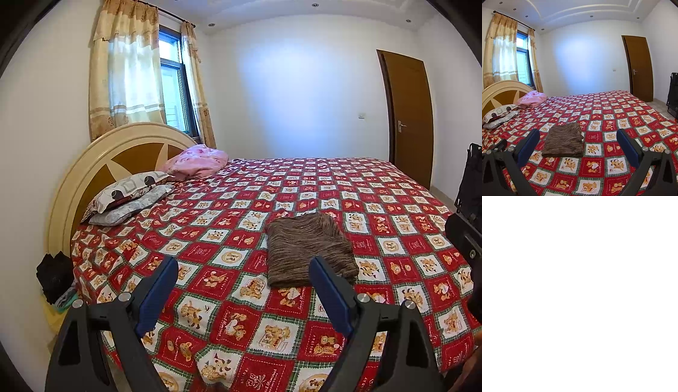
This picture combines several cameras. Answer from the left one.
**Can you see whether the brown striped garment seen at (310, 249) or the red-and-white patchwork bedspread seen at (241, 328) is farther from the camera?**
brown striped garment

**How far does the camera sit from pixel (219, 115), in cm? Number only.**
231

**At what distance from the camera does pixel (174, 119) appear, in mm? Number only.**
1747

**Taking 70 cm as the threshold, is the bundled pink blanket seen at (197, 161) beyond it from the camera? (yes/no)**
yes

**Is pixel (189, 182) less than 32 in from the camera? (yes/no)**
no

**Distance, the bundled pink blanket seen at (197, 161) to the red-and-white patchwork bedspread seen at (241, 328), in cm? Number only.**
126

